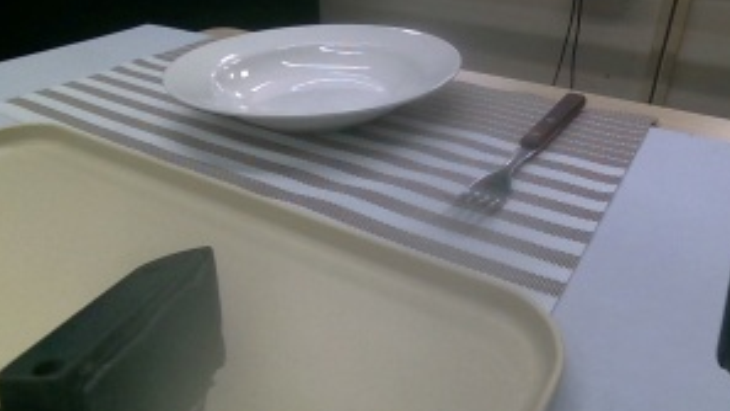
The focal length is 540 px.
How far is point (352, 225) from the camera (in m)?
0.273
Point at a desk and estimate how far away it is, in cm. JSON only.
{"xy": [662, 343], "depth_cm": 20.6}
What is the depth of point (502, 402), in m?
0.179
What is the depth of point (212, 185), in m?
0.284
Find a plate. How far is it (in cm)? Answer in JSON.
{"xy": [313, 72], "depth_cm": 44.6}
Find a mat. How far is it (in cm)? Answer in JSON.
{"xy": [394, 178], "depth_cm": 31.3}
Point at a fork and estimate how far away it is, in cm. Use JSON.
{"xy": [524, 153], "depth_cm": 33.6}
